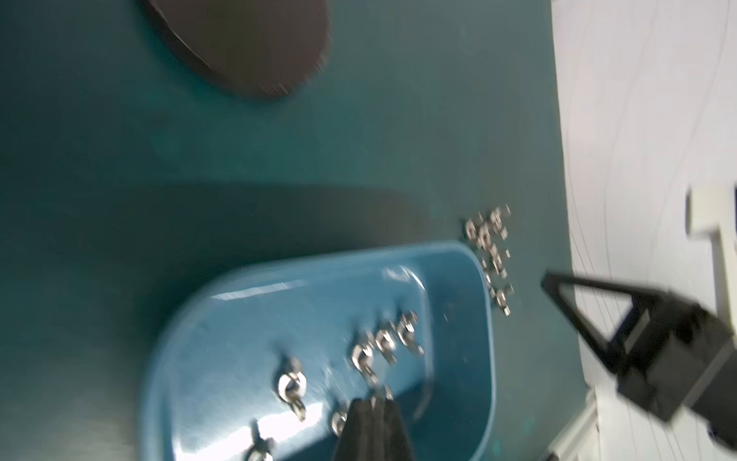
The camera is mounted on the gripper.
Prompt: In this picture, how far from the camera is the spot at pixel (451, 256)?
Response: 25.8 centimetres from the camera.

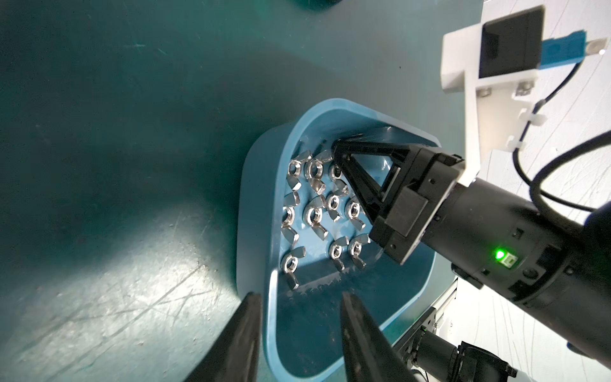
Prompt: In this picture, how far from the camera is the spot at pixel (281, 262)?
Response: 18.2 centimetres from the camera.

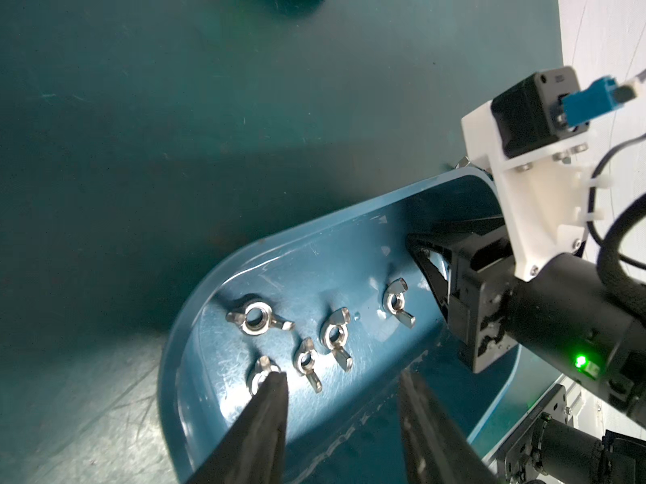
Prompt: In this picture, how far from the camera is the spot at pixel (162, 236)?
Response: 14.9 centimetres from the camera.

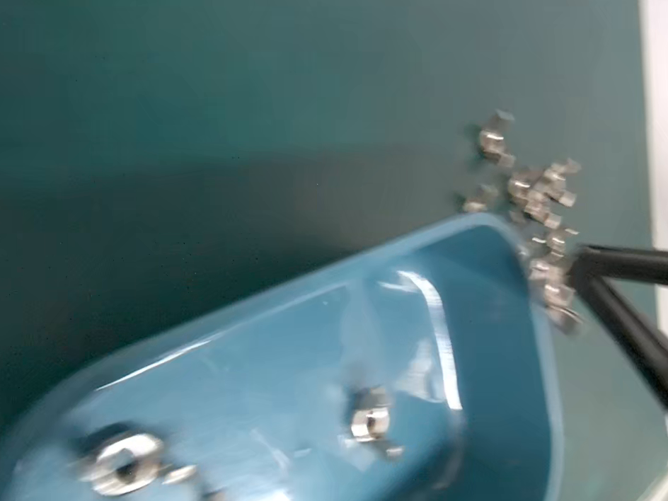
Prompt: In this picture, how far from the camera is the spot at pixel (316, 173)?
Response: 23.4 centimetres from the camera.

